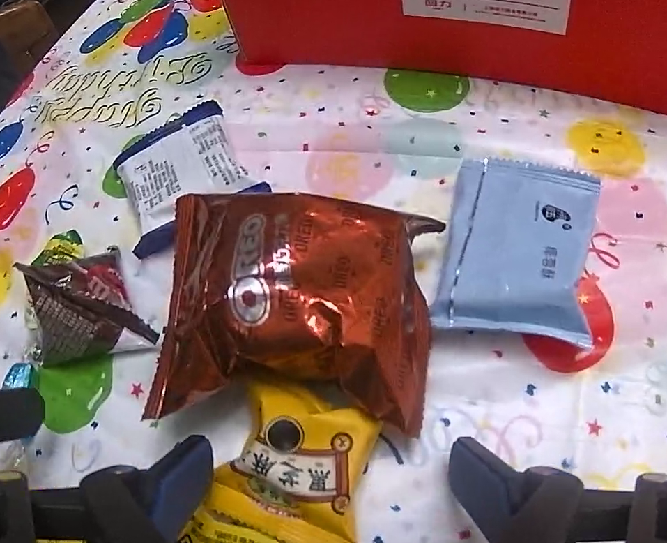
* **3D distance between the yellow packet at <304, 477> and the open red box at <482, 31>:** 216 millimetres
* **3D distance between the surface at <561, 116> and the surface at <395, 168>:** 91 millimetres
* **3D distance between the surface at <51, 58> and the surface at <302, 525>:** 415 millimetres
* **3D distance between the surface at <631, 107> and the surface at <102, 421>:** 295 millimetres
